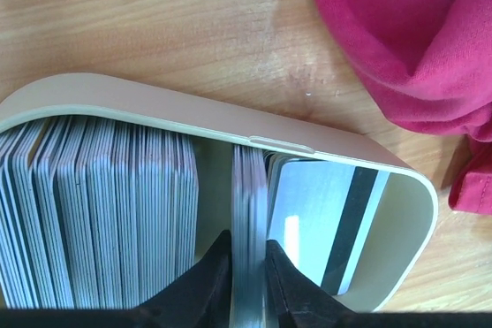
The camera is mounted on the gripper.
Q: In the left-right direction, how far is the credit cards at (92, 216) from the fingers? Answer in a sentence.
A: The lateral move that lines the hand up with the credit cards at (92, 216) is 1.7 inches to the left.
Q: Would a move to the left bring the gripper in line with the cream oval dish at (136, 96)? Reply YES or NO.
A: YES
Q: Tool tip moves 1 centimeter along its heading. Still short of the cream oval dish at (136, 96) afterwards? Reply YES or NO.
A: YES
